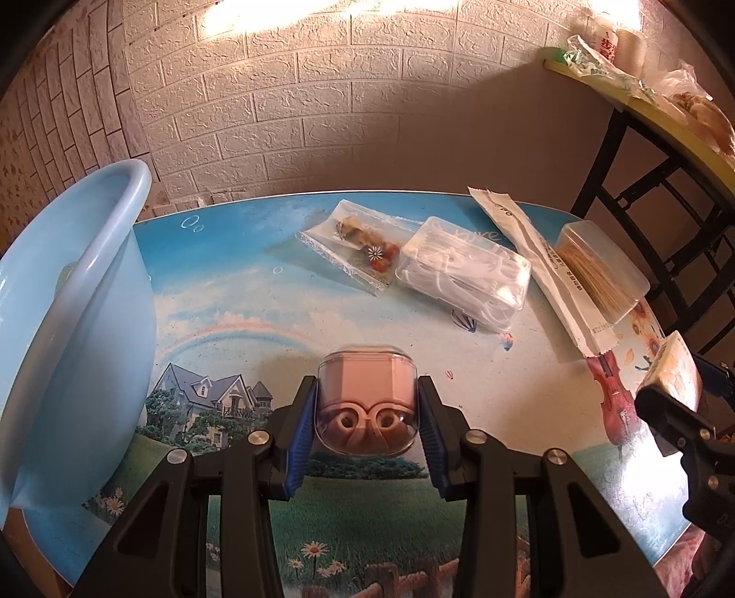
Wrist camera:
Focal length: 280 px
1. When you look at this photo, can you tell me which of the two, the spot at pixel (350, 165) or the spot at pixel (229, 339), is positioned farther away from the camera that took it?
spot at pixel (350, 165)
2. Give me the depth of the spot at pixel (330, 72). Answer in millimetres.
393
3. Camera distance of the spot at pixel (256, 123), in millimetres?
467
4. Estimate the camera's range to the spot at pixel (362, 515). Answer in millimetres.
98
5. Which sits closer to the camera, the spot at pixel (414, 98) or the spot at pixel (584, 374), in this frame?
spot at pixel (584, 374)
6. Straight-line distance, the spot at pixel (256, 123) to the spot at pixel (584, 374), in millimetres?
661
